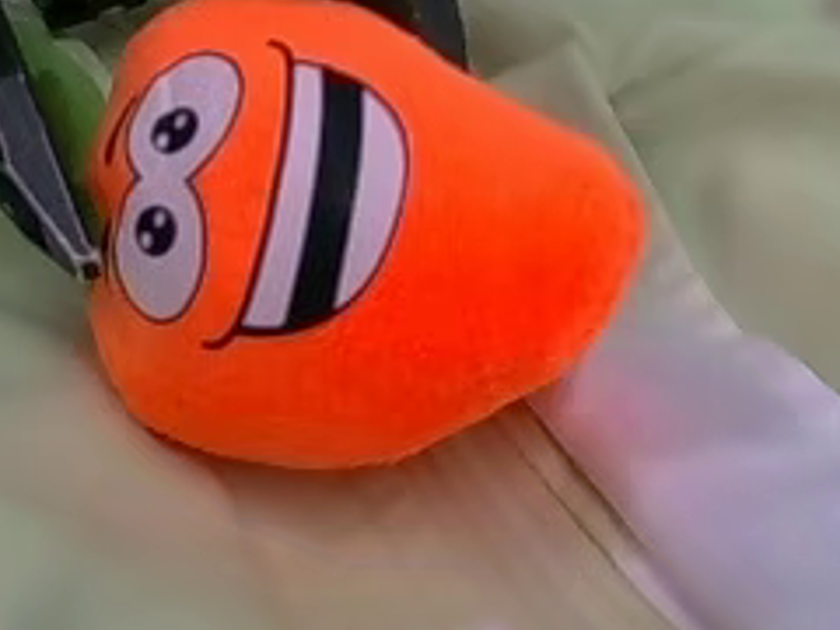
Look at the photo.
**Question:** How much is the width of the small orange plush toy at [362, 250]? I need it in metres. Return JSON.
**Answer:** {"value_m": 0.075}

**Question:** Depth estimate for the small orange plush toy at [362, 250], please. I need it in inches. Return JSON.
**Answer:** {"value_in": 6.8}

